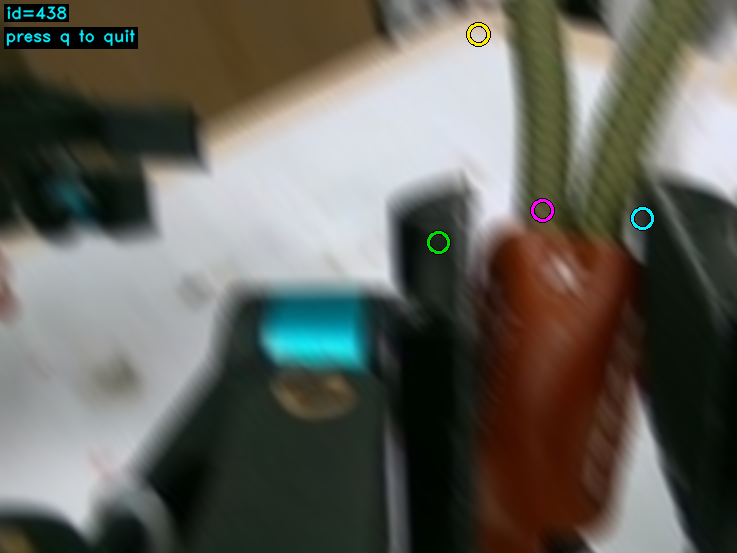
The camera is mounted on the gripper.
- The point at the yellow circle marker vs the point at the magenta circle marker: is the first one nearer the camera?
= No.
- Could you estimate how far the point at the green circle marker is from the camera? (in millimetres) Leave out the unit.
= 97
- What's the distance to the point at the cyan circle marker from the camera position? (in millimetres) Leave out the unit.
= 106
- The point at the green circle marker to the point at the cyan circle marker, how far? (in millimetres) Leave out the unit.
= 28
